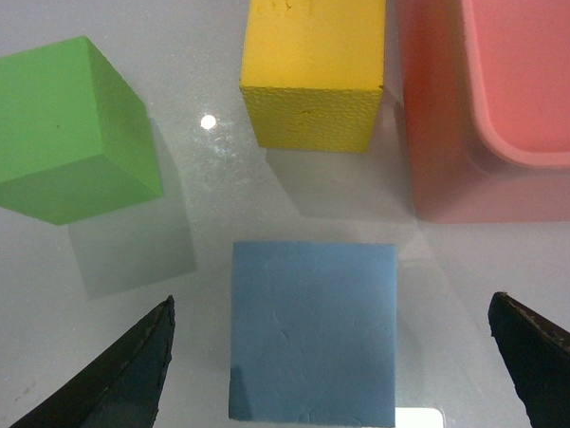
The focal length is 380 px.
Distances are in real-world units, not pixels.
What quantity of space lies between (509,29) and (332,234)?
16.5 cm

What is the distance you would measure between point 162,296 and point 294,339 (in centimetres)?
10.2

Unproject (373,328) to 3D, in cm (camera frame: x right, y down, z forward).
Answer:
(3.0, 3.9, 12.7)

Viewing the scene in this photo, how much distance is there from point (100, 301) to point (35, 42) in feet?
0.591

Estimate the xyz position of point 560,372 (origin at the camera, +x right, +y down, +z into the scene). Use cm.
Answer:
(5.6, 3.2, 7.6)

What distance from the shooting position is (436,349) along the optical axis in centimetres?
18.5

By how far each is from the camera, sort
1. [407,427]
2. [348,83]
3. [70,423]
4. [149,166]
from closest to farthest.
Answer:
[70,423], [348,83], [407,427], [149,166]

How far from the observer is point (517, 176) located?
0.350ft

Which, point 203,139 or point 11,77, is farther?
point 203,139

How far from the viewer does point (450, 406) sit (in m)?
0.178

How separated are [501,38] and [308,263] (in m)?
0.194

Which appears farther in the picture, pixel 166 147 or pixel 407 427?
pixel 166 147

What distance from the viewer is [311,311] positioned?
0.426 feet

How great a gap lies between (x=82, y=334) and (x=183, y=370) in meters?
0.060

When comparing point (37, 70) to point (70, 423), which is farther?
point (37, 70)

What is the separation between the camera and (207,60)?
238 millimetres

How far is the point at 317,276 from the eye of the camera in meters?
0.133

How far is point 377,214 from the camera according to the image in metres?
0.204

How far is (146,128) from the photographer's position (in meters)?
0.215

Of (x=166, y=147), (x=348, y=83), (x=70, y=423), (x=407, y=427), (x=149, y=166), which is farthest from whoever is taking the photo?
(x=166, y=147)

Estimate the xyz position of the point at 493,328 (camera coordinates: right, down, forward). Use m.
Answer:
(0.055, 0.030, 0.098)

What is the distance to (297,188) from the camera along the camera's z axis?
0.211 m

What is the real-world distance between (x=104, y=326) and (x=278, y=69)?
16.0cm
